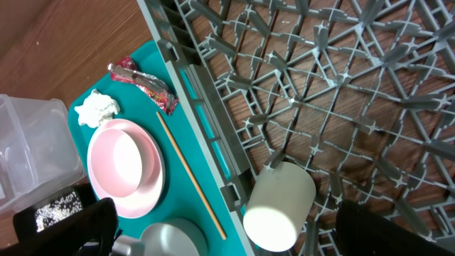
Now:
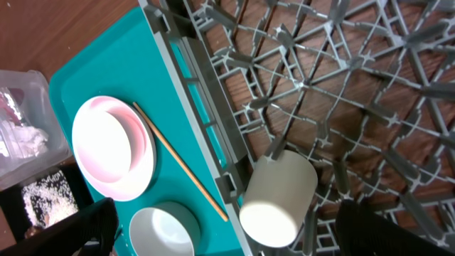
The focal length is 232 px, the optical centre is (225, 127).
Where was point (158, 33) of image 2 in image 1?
[169, 61]
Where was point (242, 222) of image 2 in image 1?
[245, 227]
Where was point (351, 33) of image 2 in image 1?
[336, 56]
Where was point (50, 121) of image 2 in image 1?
[67, 144]
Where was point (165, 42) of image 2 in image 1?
[175, 69]
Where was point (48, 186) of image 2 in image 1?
[61, 208]
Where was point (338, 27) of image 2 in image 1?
[324, 51]
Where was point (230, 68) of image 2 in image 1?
[232, 90]
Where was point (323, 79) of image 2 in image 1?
[314, 96]
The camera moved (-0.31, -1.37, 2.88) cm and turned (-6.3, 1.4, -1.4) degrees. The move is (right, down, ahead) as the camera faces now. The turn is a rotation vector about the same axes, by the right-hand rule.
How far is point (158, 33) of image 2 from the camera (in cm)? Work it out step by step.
In image 1: (169, 61)
Lens distortion: small
With the camera's turn undone = (169, 61) rotated by (6.3, -1.4, 1.4) degrees = (163, 30)
Shift in x = 163 - 158 = 5 px, too small to triangulate
Depth by eye: about 23.1 cm
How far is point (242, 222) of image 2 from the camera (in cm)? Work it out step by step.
In image 1: (245, 227)
Lens distortion: small
With the camera's turn undone = (245, 227) rotated by (6.3, -1.4, 1.4) degrees = (237, 198)
Shift in y = 198 - 222 = -24 px
Pixels from centre = 198 - 127 = 71 px
Depth = (focal length * move down - pixels from centre * move ahead) / shift = (232 * (-1.37) - 71 * 2.88) / (-24) = (-317.84 - 204.48) / (-24) = -522.32 / (-24) = 21.8 cm
